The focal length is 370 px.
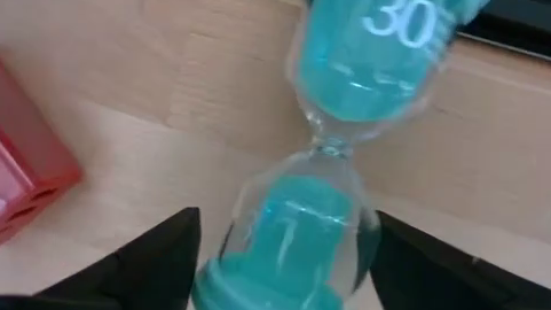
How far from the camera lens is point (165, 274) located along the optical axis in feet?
0.244

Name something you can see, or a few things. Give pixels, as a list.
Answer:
- teal hourglass (330, 179)

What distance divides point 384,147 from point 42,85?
11.3 cm

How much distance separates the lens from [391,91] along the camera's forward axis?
86 mm

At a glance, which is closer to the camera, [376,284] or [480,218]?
[376,284]

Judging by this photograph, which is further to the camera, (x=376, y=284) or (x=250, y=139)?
(x=250, y=139)

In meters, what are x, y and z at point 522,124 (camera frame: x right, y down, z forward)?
(0.074, -0.009, 0.117)

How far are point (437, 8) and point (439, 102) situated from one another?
0.039 meters

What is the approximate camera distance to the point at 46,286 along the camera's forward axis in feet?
0.405

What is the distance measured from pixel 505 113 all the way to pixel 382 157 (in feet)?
0.126

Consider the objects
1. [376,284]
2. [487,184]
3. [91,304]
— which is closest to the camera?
[91,304]

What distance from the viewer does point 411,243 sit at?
83 millimetres

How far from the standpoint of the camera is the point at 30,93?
4.67 inches

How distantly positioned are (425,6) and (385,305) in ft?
0.232

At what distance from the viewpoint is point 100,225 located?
0.122m

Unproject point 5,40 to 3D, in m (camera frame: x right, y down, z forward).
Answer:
(-0.091, -0.038, 0.117)

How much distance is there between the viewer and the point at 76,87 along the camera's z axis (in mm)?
118

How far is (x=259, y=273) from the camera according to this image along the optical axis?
85mm
